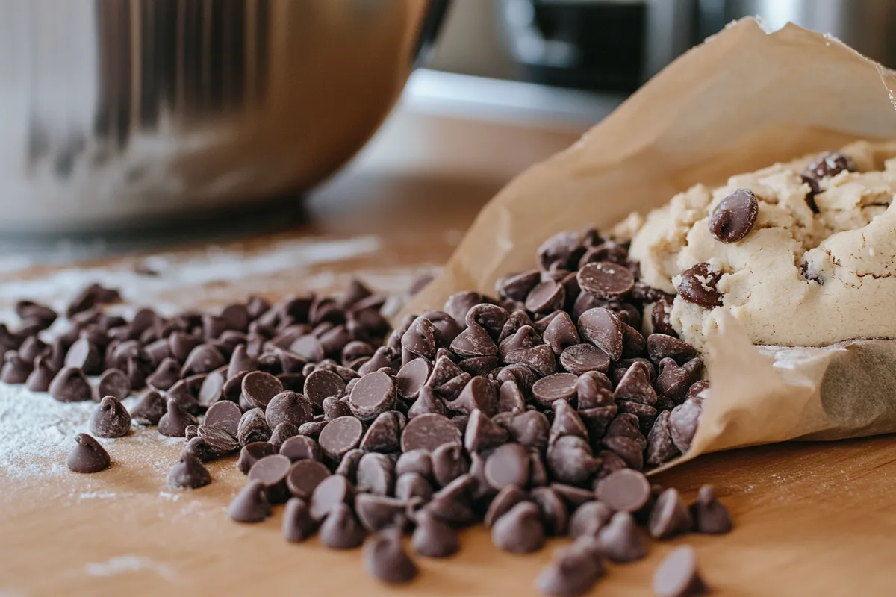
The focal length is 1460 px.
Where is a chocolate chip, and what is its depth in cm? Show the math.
Pixel: (429, 432)
Opposite edges: (402, 436), (458, 430)
Span in pixels = sqrt((458 - 402)^2 + (436 - 430)^2) = 56 px
Real span ≈ 1.1 cm
Depth = focal length * real span / span in pixels = 1460 * 1.1 / 56 = 28.7 cm
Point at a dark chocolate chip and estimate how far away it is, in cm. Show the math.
Pixel: (388, 559)
Opposite edges: (369, 538), (408, 582)
Span in pixels = sqrt((408 - 369)^2 + (582 - 538)^2) = 59 px
Real span ≈ 1.0 cm
Depth = focal length * real span / span in pixels = 1460 * 1.0 / 59 = 24.7 cm
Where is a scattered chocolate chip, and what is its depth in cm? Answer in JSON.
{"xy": [622, 539], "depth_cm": 25.3}
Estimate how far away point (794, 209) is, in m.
0.318
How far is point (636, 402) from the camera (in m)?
0.288
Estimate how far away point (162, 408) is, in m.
0.324
